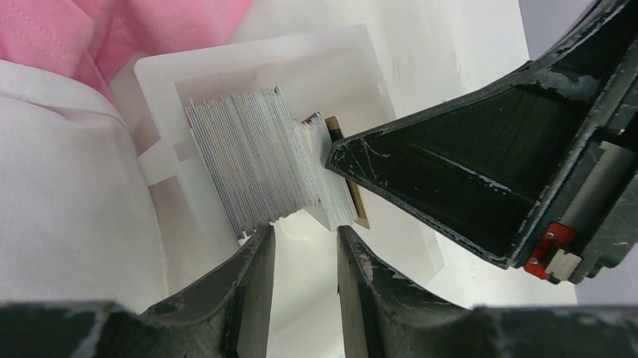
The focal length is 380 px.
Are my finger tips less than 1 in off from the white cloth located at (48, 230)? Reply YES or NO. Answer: NO
